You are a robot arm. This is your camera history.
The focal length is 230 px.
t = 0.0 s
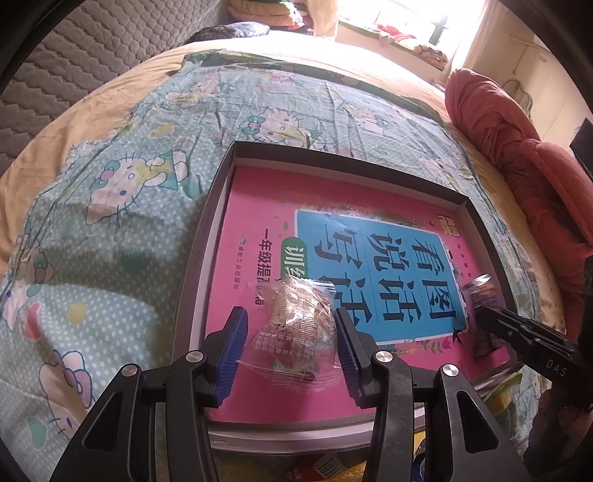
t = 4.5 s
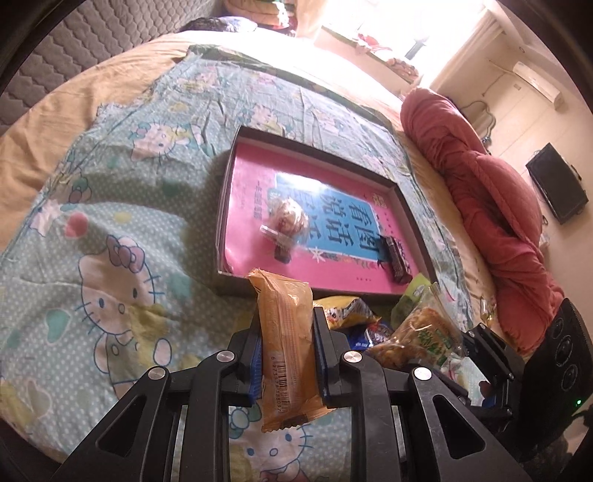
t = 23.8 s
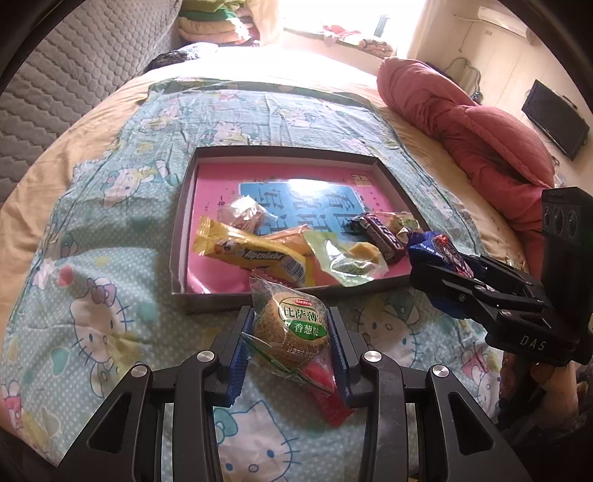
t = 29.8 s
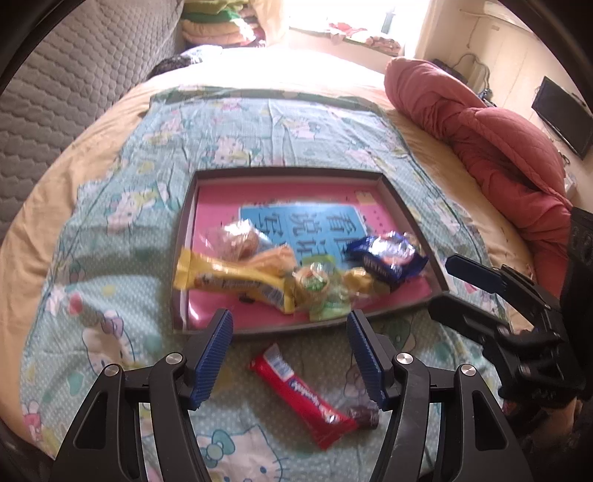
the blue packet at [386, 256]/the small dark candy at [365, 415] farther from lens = The blue packet.
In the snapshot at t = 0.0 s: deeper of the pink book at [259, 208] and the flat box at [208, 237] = The pink book.
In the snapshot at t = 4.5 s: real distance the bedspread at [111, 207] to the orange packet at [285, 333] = 21 cm.
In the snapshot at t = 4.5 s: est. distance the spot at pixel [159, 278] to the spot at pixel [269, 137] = 24 cm.
